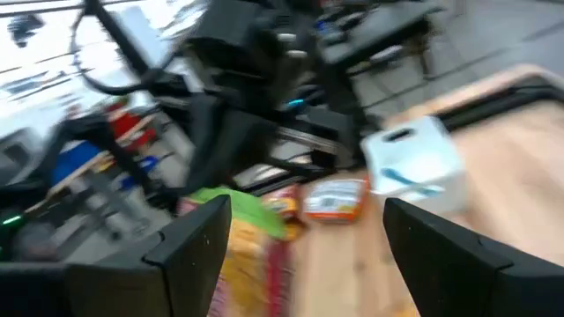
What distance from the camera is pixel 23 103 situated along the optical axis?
371.3 centimetres

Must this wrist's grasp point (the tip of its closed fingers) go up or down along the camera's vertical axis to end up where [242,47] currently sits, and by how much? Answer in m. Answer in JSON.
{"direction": "up", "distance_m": 0.092}

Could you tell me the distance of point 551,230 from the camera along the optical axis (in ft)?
1.177

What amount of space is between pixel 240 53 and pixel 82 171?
10.616 ft

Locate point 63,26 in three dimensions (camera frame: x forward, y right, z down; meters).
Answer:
(3.877, -2.997, -1.819)

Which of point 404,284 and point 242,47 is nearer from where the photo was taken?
point 242,47

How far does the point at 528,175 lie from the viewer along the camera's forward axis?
434 mm

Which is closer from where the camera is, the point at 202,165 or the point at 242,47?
the point at 242,47

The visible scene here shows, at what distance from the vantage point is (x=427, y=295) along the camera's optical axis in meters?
0.079

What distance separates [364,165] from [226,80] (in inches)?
19.49

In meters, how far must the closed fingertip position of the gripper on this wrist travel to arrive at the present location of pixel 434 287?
0.047

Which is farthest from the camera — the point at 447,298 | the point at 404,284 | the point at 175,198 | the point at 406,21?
the point at 406,21

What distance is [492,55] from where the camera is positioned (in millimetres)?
2438

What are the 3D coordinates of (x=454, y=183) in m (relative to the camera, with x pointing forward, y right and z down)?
(0.416, 0.252, 0.035)

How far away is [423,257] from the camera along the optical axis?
0.264ft

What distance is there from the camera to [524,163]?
0.454m

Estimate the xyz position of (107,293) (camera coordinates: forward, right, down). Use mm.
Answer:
(42, -26, 20)

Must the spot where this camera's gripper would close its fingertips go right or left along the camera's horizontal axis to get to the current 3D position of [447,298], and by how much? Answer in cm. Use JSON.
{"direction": "right", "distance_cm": 3.1}

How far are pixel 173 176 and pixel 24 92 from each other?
216.7 centimetres

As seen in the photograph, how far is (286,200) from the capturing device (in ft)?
2.171

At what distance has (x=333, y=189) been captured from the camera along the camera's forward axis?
0.595 metres

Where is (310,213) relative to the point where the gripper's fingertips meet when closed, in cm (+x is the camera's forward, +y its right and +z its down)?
(47.8, 4.8, 9.2)

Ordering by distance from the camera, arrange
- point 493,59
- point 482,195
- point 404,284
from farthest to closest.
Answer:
point 493,59
point 482,195
point 404,284

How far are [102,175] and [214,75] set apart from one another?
11.395ft

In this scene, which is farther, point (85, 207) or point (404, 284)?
point (85, 207)

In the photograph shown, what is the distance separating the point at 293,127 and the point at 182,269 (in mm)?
173

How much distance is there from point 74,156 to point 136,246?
3.372 m
